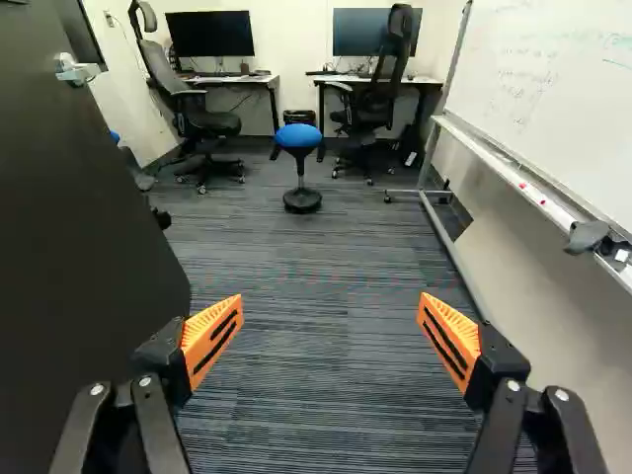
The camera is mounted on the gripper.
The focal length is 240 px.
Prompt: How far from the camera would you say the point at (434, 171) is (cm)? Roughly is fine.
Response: 234 cm

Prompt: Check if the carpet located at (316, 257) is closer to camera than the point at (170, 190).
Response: yep

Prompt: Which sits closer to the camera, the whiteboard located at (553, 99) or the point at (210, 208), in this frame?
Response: the whiteboard located at (553, 99)

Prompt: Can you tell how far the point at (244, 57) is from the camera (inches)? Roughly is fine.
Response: 99 in

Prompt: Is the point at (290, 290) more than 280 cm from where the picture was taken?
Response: nope

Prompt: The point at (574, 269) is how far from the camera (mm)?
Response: 791 mm

